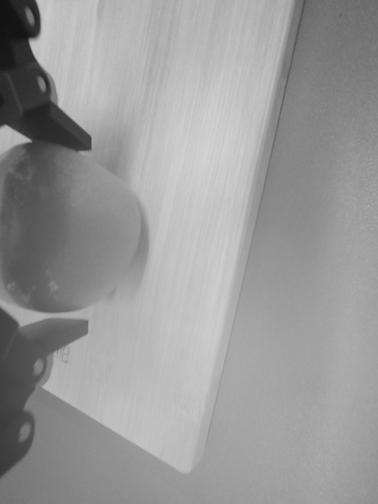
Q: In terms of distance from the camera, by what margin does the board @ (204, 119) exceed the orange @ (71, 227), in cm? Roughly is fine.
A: 2
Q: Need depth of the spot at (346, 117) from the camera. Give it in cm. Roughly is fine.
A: 13
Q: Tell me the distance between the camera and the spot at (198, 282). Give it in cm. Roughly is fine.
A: 14
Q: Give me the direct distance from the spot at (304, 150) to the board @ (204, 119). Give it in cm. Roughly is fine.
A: 5
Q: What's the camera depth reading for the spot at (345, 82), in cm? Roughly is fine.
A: 13
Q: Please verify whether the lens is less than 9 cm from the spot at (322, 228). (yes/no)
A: No
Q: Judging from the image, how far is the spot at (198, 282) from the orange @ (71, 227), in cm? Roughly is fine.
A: 6
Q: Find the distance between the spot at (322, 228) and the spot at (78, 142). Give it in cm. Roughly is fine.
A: 12
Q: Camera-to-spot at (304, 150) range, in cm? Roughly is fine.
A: 13
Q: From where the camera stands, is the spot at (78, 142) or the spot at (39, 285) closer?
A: spot at (39, 285)
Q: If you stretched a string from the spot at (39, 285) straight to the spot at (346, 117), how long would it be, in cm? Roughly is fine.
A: 14
